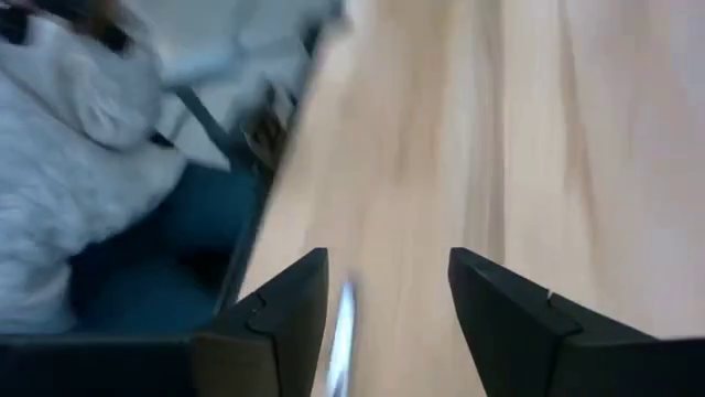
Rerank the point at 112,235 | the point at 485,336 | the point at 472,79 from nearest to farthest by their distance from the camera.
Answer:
1. the point at 485,336
2. the point at 472,79
3. the point at 112,235

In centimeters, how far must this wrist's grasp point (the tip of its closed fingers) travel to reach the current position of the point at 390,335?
12.0

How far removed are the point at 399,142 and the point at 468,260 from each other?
0.684 ft

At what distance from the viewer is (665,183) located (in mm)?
199

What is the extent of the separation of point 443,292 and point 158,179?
64.7 cm

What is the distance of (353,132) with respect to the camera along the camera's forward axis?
319 millimetres

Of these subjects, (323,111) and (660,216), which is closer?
(660,216)

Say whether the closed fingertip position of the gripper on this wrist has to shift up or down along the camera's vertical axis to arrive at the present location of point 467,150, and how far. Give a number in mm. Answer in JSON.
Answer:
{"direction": "up", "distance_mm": 55}

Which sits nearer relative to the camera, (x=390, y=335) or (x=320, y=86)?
(x=390, y=335)

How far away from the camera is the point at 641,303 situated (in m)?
0.174

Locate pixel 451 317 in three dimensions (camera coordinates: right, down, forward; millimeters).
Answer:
(56, 67, 205)

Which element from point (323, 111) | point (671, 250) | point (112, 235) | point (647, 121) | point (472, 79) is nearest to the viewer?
point (671, 250)

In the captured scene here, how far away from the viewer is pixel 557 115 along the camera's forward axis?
0.250m

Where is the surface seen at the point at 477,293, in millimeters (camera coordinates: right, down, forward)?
(30, 23, 86)

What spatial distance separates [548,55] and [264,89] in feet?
0.801

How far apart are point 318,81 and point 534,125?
0.224 m

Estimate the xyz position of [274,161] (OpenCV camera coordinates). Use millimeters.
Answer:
(-69, -34, 312)

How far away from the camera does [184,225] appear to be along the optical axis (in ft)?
2.232

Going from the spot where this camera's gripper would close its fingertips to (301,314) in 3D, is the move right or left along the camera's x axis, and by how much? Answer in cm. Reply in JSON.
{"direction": "left", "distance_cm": 2.1}

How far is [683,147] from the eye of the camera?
0.206 metres

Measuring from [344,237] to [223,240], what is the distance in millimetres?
479

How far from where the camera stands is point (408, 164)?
0.276m

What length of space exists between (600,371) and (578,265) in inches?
6.70

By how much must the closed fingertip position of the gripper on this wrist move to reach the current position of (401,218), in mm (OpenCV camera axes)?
(23, -5, 143)

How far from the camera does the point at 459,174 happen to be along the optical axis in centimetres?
25.4

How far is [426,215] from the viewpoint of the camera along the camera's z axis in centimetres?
24.6

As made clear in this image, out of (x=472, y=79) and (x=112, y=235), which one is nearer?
(x=472, y=79)
